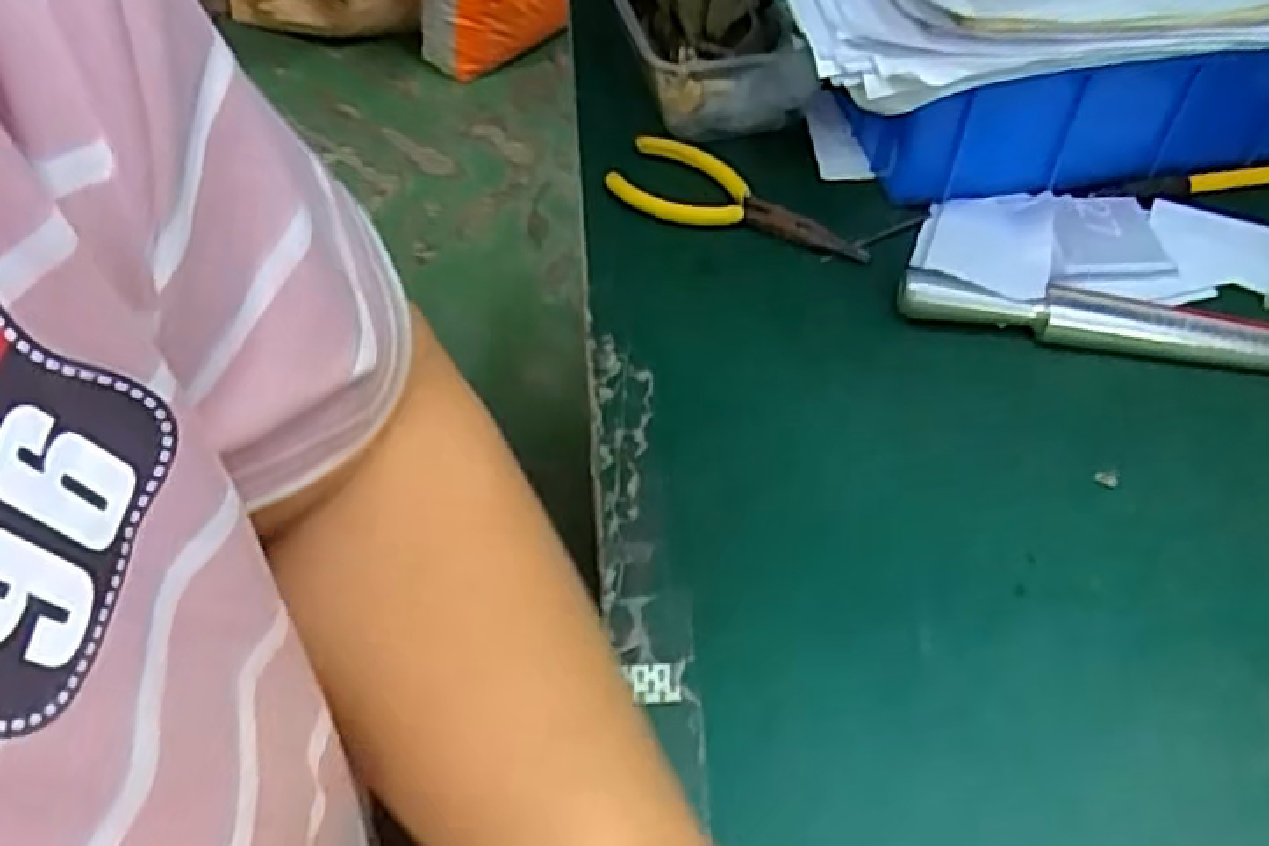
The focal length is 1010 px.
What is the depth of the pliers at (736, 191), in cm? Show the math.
Opposite edges: (639, 152), (867, 251)
Actual size across the line of sight ≈ 11.6 cm
Apparent size = √((867 − 639)² + (251 − 152)²) = 249 px
Distance = focal length × actual size ÷ apparent size = 1010 × 11.6 ÷ 249 = 47.1 cm
